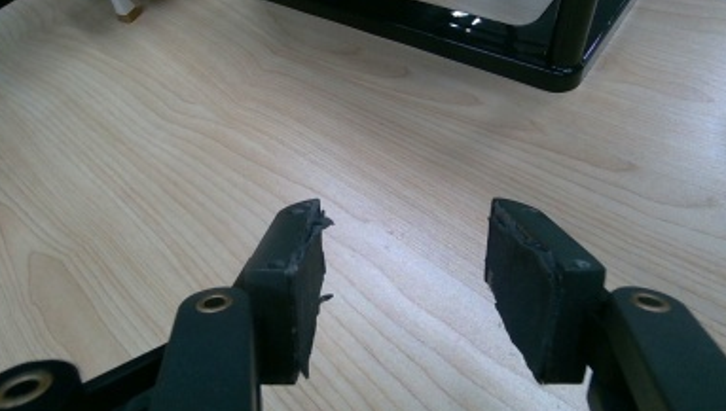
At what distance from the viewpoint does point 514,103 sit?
0.737 feet

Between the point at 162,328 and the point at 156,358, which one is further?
the point at 162,328

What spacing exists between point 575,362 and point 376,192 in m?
0.146

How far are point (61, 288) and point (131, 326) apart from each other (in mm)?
54

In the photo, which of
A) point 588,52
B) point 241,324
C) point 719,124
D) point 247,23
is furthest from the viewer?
point 247,23

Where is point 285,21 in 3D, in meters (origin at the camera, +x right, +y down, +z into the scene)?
(-0.058, -0.137, 0.309)

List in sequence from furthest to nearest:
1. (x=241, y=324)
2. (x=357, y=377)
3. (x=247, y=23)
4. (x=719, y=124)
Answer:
(x=247, y=23)
(x=719, y=124)
(x=357, y=377)
(x=241, y=324)

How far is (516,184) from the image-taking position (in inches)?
7.77

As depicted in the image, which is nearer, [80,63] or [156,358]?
[156,358]

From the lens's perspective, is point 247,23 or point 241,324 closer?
point 241,324

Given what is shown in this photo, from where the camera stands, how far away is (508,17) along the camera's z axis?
0.261 metres

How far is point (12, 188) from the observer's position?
0.271 m

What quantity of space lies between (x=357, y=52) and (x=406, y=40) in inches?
1.31

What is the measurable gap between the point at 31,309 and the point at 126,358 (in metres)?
0.071

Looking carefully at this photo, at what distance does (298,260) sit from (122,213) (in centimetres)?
20.8

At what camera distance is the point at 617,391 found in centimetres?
6.2

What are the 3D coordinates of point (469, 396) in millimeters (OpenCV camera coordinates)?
(40, 73, 154)

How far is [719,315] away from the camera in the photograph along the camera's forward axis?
151 mm

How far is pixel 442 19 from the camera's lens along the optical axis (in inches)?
10.12

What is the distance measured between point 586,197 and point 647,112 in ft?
0.203

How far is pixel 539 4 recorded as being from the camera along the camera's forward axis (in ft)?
0.864

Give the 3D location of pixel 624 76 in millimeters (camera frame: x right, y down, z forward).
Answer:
(142, -70, 219)

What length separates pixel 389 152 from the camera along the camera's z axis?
8.81 inches
